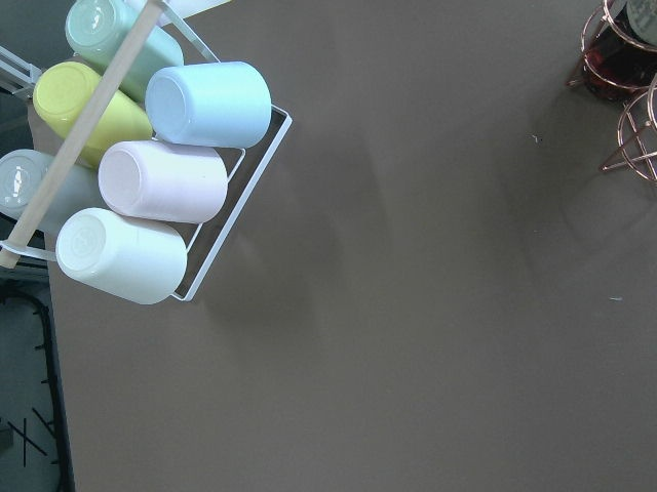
### How far off is the point at (147, 433) from whoever took this picture? A rough figure will do.
51 cm.

### Depth estimate for the point at (576, 165), please. A rough figure will do.
45 cm.

### Say how far the point at (252, 74) is from the point at (147, 433). A rough figure will do.
38 cm.

### Camera-to-point at (252, 74) range? A rough figure will do.
41 cm.

### depth of the point at (343, 398)
A rough figure will do.
47 cm.

